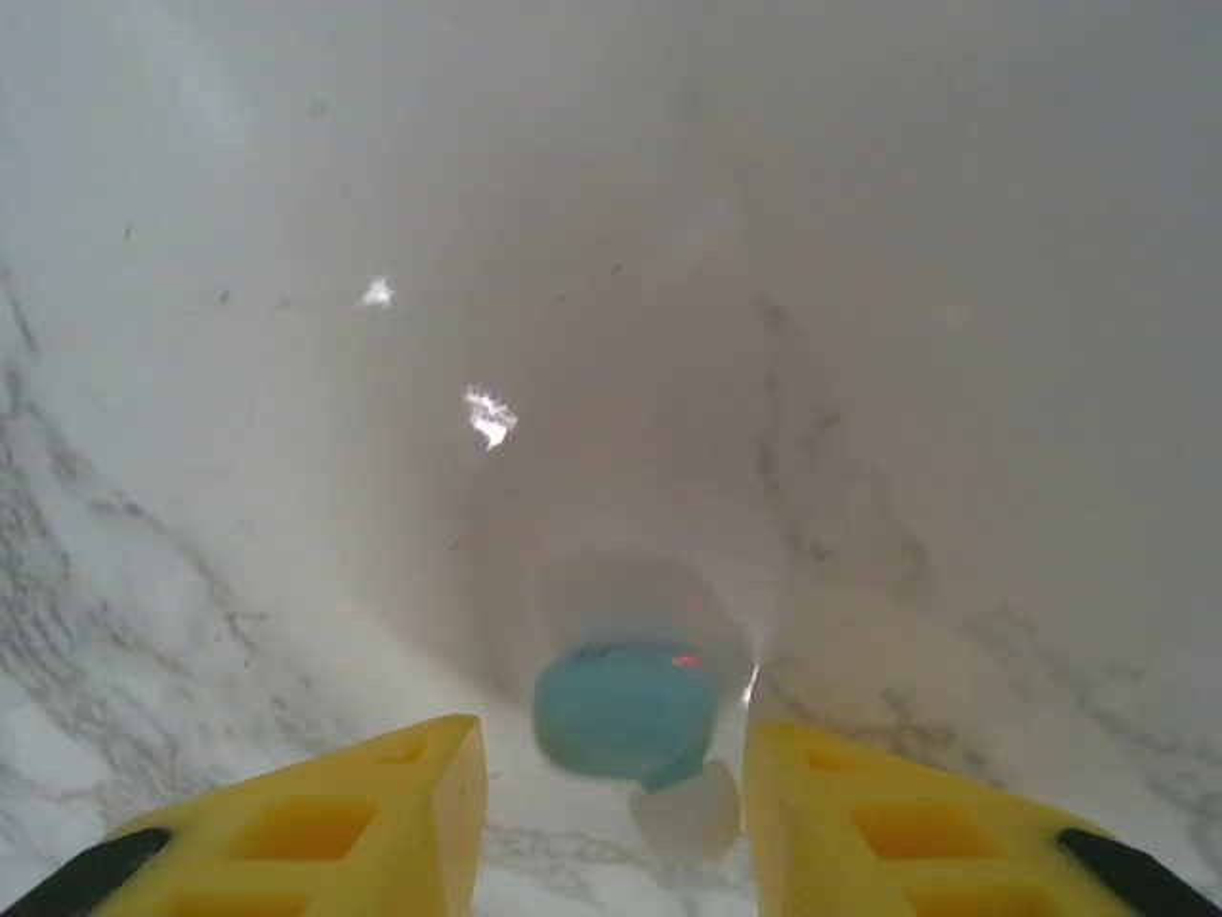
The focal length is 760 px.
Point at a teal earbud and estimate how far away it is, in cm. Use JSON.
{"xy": [625, 711], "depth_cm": 9.0}
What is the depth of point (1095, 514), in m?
0.075
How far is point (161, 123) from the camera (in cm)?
8.2
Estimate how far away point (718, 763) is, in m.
0.097
